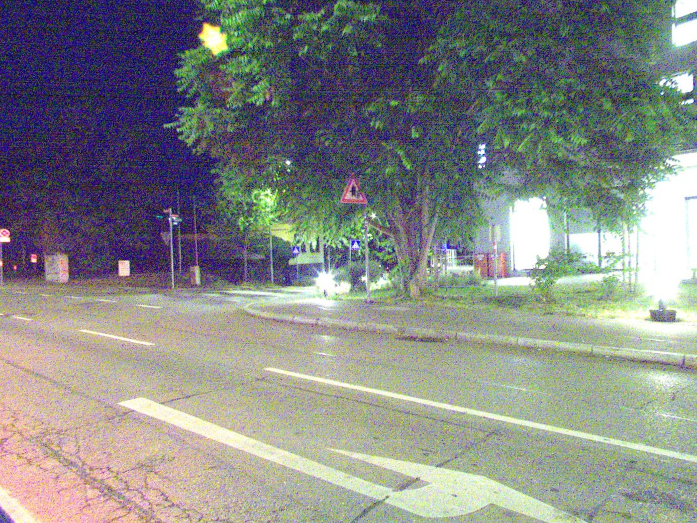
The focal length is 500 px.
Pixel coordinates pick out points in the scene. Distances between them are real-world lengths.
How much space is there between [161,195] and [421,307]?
84.3 ft

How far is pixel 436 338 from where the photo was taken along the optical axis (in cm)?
849

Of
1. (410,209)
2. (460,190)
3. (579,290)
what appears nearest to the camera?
(460,190)

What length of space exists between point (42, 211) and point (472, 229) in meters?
26.2

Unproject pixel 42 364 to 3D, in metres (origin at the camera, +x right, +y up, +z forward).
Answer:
(-4.24, -1.39, 7.17)

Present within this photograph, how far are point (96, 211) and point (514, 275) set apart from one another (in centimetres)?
2372

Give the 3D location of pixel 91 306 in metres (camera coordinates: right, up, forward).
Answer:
(-8.09, -1.38, 16.19)

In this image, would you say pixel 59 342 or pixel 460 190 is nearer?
pixel 59 342

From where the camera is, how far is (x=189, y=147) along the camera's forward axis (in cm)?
1110

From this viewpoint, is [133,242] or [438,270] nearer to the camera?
[438,270]

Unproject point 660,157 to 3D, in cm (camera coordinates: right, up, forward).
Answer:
(699, 226, 1072)

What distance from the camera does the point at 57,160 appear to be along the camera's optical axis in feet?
98.9

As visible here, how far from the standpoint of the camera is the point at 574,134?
797 cm

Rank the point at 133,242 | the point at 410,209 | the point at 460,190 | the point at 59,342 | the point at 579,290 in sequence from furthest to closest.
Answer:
the point at 133,242, the point at 579,290, the point at 410,209, the point at 460,190, the point at 59,342

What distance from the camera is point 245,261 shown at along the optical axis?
32.2 meters

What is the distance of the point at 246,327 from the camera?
1055 centimetres

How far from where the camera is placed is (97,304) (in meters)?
16.7

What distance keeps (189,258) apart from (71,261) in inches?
506

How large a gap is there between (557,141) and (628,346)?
341cm

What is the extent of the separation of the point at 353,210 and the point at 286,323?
348 centimetres

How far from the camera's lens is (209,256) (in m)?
42.8

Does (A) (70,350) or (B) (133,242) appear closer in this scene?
(A) (70,350)

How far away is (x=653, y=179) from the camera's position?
11.2 meters
